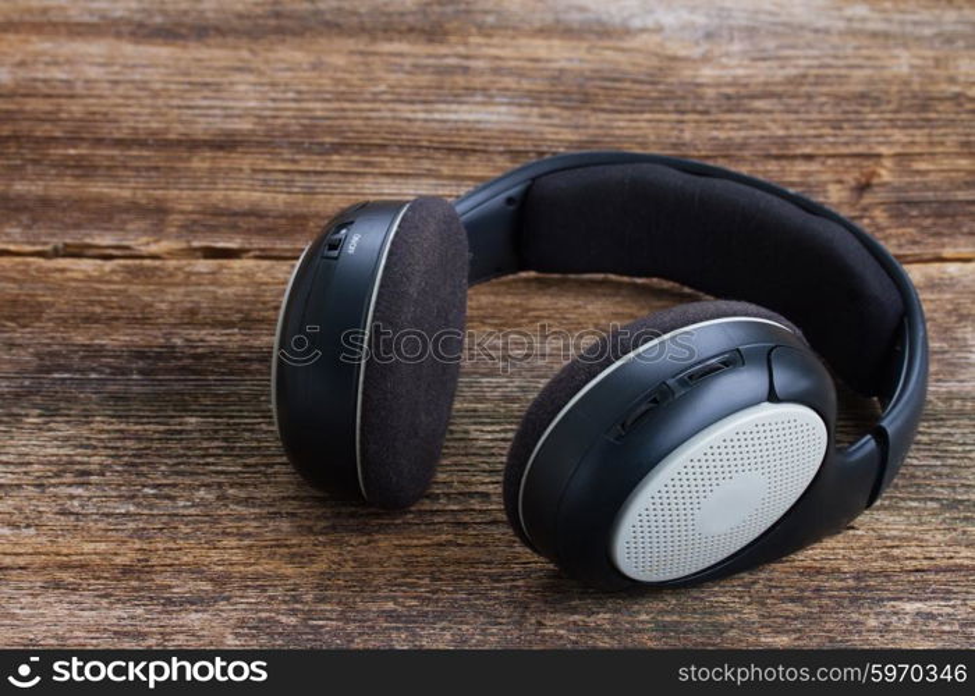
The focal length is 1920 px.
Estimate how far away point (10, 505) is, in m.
0.59
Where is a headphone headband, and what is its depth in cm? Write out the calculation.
Pixel: (702, 210)
Opposite edges: (489, 181), (924, 348)
Apparent span = √((924 - 489)² + (348 - 181)²) = 466 px
Real span ≈ 15.7 cm
Distance from the camera = focal length · real span / apparent span = 1920 · 15.7 / 466 = 64.7 cm
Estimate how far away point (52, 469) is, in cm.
60.3
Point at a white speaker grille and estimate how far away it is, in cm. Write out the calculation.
Pixel: (719, 490)
Opposite edges: (616, 565), (819, 418)
Apparent span = √((819 - 616)² + (565 - 418)²) = 251 px
Real span ≈ 6.8 cm
Distance from the camera = focal length · real span / apparent span = 1920 · 6.8 / 251 = 52.0 cm
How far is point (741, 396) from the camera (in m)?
0.51
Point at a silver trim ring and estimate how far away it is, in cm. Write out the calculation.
Pixel: (367, 343)
Opposite edges: (364, 496), (403, 206)
Apparent span = √((403 - 364)² + (496 - 206)²) = 293 px
Real span ≈ 8.5 cm
Distance from the camera = focal length · real span / apparent span = 1920 · 8.5 / 293 = 55.7 cm
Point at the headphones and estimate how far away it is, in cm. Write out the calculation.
Pixel: (634, 397)
Opposite edges: (277, 336), (924, 386)
Apparent span = √((924 - 277)² + (386 - 336)²) = 649 px
Real span ≈ 18.3 cm
Distance from the camera = focal length · real span / apparent span = 1920 · 18.3 / 649 = 54.1 cm
